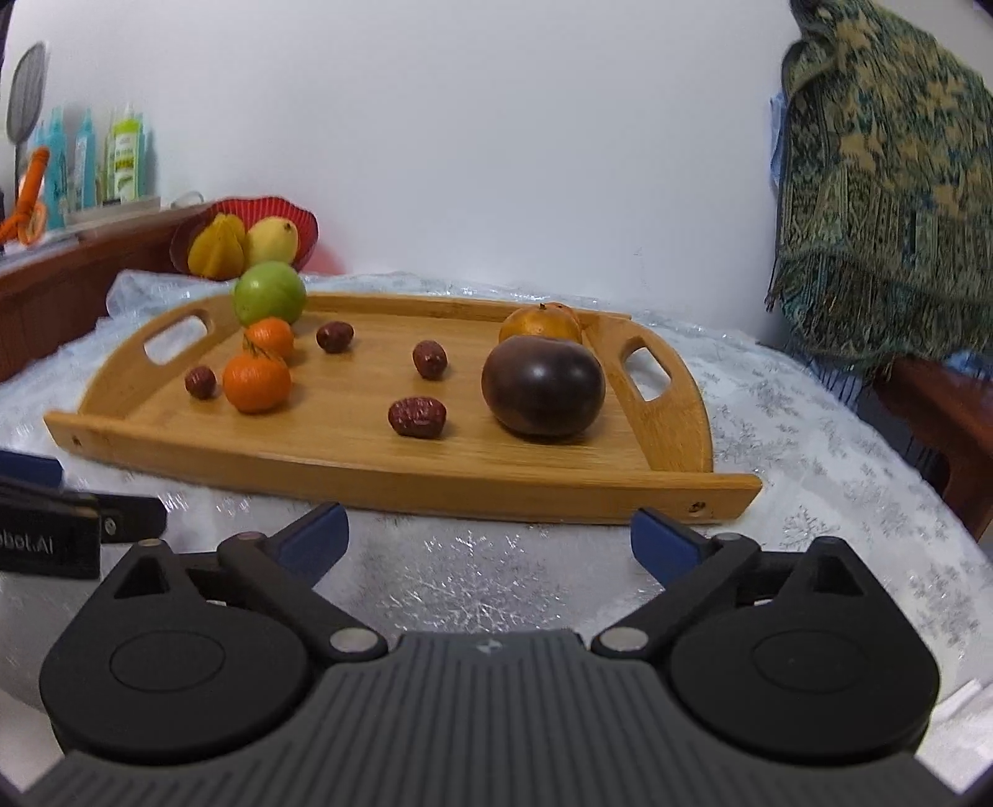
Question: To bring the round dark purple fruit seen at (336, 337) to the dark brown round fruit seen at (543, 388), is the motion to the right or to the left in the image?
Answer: right

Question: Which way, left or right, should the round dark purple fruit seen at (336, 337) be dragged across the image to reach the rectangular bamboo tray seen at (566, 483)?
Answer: right

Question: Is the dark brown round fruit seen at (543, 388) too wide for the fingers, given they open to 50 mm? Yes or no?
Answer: yes

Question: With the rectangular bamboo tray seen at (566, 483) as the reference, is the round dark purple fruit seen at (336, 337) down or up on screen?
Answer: up

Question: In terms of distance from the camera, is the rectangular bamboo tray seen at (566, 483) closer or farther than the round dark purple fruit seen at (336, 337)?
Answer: closer

